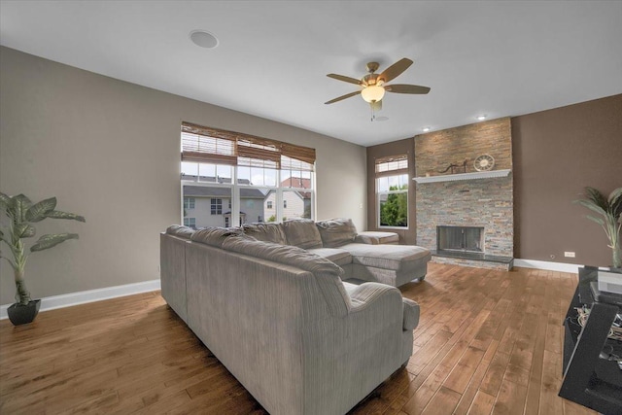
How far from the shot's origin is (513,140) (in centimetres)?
486

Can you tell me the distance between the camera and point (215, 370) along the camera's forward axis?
5.84 feet

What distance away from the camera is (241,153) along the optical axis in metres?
4.55

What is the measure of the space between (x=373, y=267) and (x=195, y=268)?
2.36 metres

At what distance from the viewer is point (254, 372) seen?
54.3 inches

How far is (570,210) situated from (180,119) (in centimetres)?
658

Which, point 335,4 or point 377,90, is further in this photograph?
point 377,90

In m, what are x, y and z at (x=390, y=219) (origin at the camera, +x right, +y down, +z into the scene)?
(2.13, 0.31, 6.80)

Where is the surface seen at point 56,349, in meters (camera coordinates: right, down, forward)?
(-2.07, 1.16, 2.07)

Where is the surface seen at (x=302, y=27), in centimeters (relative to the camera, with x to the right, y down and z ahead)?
(-8, -170, 240)

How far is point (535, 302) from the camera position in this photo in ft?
9.72

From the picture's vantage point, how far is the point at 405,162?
646 centimetres

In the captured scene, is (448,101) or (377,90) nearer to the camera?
(377,90)

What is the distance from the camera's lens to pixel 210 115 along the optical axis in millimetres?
4176

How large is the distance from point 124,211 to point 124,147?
86cm

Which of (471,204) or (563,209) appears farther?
(471,204)

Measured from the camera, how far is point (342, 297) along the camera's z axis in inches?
48.2

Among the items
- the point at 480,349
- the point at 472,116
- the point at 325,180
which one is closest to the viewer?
the point at 480,349

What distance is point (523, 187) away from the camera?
4.79 metres

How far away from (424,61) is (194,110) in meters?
3.33

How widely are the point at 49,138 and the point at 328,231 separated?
3.79 m

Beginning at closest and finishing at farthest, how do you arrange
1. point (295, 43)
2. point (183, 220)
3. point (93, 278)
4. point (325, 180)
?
point (295, 43)
point (93, 278)
point (183, 220)
point (325, 180)

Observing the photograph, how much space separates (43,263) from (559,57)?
20.7 feet
